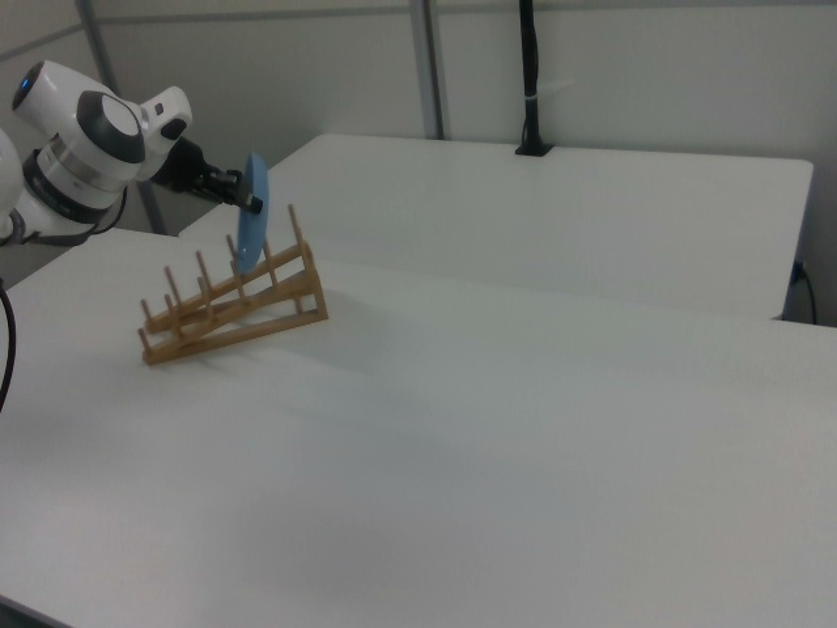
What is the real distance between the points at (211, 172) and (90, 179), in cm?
21.3
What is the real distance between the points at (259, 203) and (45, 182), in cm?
33.6
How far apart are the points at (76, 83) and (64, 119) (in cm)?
7.1
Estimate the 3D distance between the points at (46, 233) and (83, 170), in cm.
8.8
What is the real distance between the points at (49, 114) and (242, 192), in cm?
29.3
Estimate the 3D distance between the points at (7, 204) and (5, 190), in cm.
2.8
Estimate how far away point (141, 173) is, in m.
1.042
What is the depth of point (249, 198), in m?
1.176
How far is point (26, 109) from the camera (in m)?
0.925
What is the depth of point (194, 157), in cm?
108.0
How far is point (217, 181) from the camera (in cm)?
110.4
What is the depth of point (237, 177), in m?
1.103
